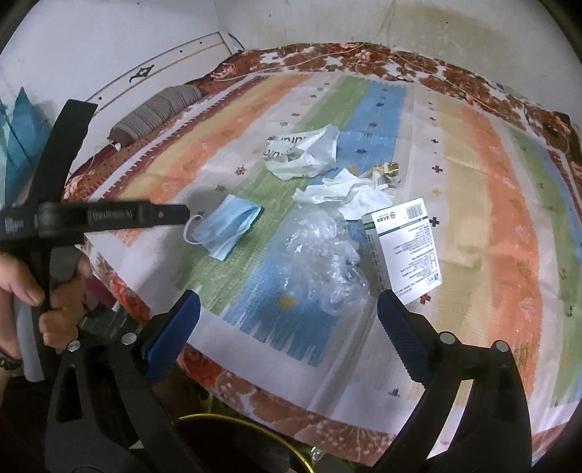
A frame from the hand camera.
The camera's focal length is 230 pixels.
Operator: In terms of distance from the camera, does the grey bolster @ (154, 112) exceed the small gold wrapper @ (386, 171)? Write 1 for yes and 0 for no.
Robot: 1
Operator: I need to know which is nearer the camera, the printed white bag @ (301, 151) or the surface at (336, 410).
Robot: The surface at (336, 410) is closer to the camera.
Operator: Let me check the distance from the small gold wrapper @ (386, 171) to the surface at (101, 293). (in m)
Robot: Around 0.867 m, point to point.
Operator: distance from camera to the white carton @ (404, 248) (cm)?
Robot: Around 20.1 cm.
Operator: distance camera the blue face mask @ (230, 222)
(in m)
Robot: Its depth is about 0.293 m.
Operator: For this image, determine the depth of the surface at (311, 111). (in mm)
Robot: I'd estimate 496 mm.
